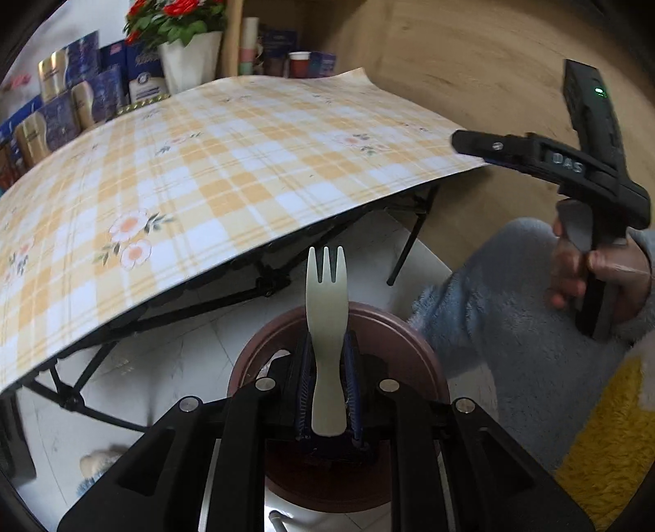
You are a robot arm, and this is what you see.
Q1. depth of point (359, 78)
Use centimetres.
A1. Approximately 66.2 centimetres

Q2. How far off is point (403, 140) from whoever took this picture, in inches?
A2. Approximately 12.9 inches

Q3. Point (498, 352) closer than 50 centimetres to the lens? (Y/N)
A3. Y

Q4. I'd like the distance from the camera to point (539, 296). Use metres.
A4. Approximately 0.192 metres

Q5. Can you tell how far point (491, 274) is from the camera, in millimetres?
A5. Approximately 263 millimetres

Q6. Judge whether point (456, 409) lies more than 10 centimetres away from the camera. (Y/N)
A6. N

